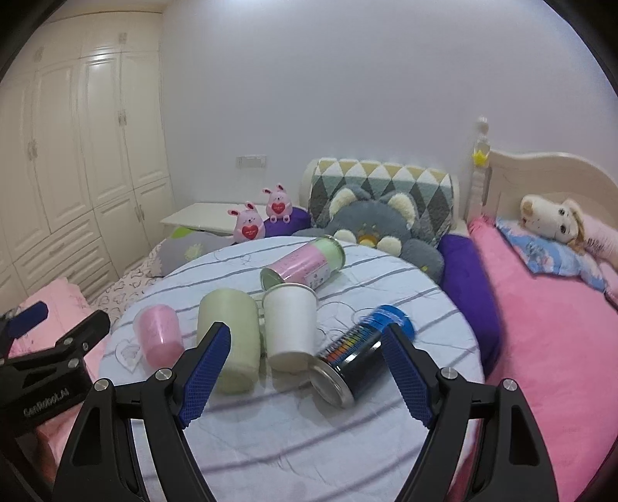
Let me check the distance from the pink cup near (158, 340) to the white cup near (290, 328). (Unit: mm)
154 mm
Let me check the distance from the striped white cloth near (309, 444) to the point at (181, 180). (Unit: mm)
2073 mm
Let me check the distance from the point at (348, 380) to the point at (322, 365). (Unit: mm)
27 mm
Let me check the distance from the point at (304, 130) to the point at (400, 163). (Unit: mm)
538 mm
Let me check the distance from the point at (186, 211) to the point at (306, 177). (Unit: mm)
1002 mm
Along the viewing direction, how far away is the pink cup near (158, 340)? (Unit: mm)
226 mm
Could you estimate how far the striped white cloth near (309, 444) is from the camera? (Unit: mm)
174 mm
What's the depth to the white cup near (290, 328)? (Unit: mm)
243 mm
